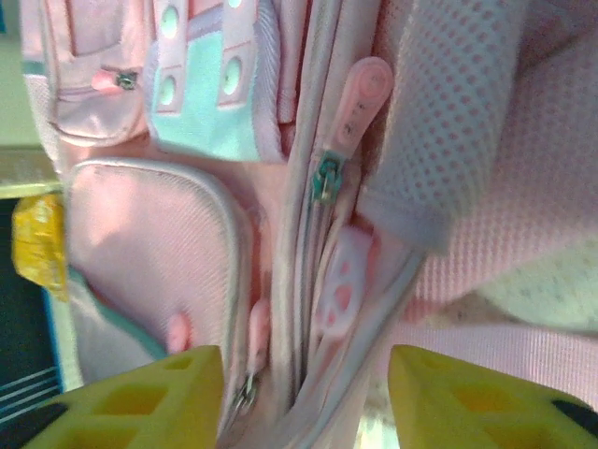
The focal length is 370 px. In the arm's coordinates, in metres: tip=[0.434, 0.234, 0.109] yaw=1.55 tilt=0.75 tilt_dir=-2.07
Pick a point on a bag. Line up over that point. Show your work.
Bag: pixel (204, 242)
Spot straight below the gripper: (367, 325)
Gap right in the image ≈ -0.087 m
Gap up in the image ≈ 0.017 m
Image right, in the arm's axes = (cos(yaw), sin(yaw)) = (cos(1.55), sin(1.55)) = (0.021, 1.000)
Image up, in the arm's axes = (-sin(yaw), cos(yaw)) = (-1.000, 0.021)
Move = gap right * image right + gap up * image up = -0.087 * (0.021, 1.000) + 0.017 * (-1.000, 0.021) = (-0.019, -0.087) m
New position = tip + move = (0.434, 0.234) + (-0.019, -0.087) = (0.415, 0.147) m
Length of the move = sqrt((-0.019)^2 + (-0.087)^2) = 0.089 m
Lined up before the move (within 0.02 m)? 0.089 >= 0.02, so no
